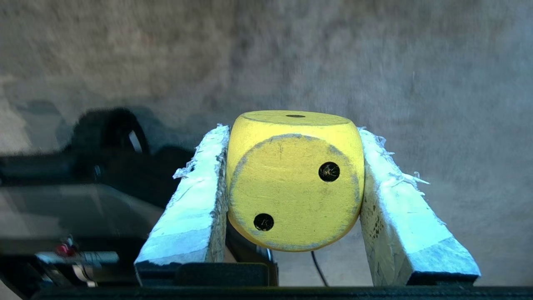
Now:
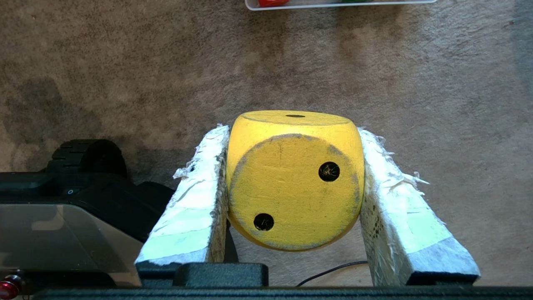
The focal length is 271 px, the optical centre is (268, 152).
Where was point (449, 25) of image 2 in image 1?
out of view
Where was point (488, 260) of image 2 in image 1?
[499, 220]
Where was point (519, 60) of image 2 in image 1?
out of view
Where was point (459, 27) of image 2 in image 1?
out of view
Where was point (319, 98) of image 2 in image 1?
[413, 30]
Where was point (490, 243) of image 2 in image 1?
[508, 206]
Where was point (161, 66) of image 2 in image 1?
out of view
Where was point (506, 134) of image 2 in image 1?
out of view
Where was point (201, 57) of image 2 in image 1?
out of view
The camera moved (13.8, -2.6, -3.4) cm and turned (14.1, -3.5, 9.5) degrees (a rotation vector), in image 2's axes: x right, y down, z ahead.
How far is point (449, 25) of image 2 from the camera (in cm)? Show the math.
Match in image 1: out of view, so can't triangulate
Depth by eye ≈ 43.7 cm
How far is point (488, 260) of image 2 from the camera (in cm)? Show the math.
Match in image 1: (499, 220)
Lens distortion: small
With the camera's turn undone = (499, 220) rotated by (-14.1, 3.5, -9.5) degrees = (566, 255)
Parallax in x = 566 - 488 = 78 px
Pixels from centre = 566 - 268 = 298 px
Depth = (focal length * move right - pixels from centre * move ahead) / parallax = (271 * 13.8 - 298 * (-3.4)) / 78 = (3739.8 - (-1013.2)) / 78 = 4753 / 78 = 60.9 cm
